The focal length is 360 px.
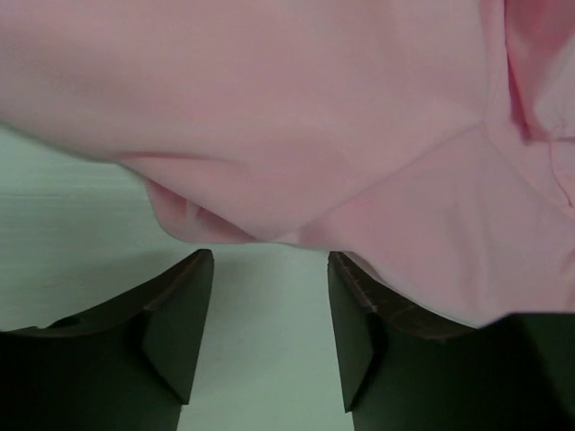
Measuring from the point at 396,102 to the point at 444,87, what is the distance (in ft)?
0.137

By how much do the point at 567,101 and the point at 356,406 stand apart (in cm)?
33.8

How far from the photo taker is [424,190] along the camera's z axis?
0.256 metres

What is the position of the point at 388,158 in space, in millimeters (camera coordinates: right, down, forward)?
(64, -36, 228)

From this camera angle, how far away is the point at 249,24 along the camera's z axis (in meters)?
0.175

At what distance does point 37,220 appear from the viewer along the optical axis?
0.504 feet

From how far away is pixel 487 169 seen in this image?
284mm

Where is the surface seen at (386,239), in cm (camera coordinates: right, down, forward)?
(6.8, 1.6, 24.8)

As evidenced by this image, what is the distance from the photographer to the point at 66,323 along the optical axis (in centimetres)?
7.4

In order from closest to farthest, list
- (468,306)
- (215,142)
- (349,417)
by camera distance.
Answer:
(349,417)
(215,142)
(468,306)

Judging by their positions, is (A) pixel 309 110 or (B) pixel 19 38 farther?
(A) pixel 309 110

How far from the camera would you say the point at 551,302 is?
384 mm

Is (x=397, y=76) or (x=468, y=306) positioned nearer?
(x=397, y=76)

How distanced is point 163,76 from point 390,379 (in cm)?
15.4

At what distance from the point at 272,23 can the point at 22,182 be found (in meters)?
0.137

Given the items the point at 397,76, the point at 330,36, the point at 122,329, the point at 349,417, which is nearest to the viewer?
the point at 122,329

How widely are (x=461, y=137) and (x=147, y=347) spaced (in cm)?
25.6

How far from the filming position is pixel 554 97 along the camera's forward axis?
295 mm

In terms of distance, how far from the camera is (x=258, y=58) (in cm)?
18.1

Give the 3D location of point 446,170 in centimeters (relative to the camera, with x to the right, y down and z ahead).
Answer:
(11.6, -3.3, 26.2)

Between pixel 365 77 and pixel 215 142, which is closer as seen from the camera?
pixel 215 142

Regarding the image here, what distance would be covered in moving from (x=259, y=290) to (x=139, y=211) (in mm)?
84

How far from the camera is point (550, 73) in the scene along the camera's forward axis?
282 mm
